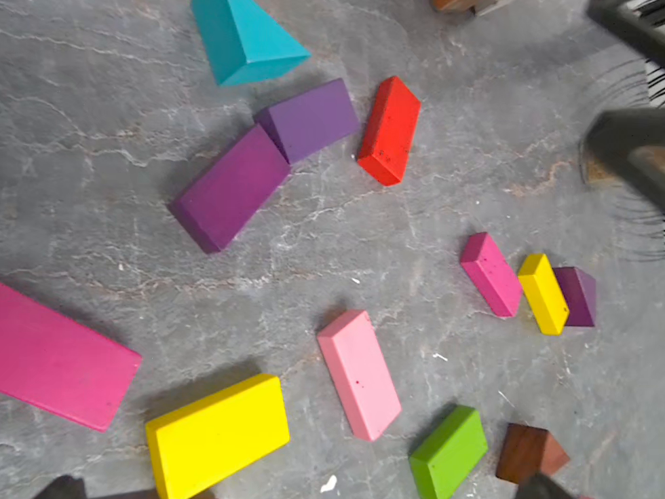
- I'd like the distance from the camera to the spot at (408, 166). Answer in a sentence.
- It's about 31.9 centimeters away.
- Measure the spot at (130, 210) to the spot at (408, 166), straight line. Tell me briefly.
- 19.4 centimeters
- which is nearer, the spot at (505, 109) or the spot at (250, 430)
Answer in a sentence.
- The spot at (250, 430) sits closer.
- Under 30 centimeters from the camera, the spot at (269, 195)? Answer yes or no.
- yes
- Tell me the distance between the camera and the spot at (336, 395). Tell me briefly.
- Approximately 25.6 centimeters.
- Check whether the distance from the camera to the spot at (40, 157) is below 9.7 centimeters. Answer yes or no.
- no
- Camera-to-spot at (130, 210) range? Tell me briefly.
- Maybe 18.8 centimeters.
